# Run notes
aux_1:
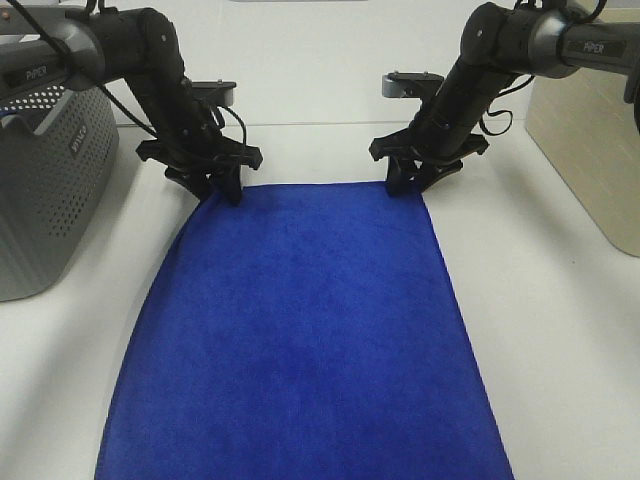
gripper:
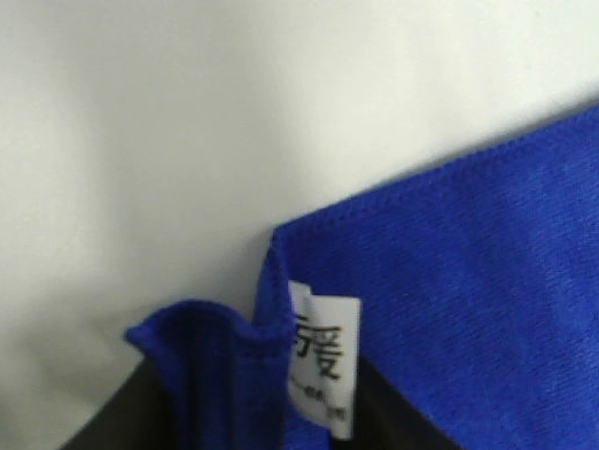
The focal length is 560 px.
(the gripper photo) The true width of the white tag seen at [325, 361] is 1.2 centimetres.
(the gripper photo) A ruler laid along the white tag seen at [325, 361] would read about 2.4 centimetres.
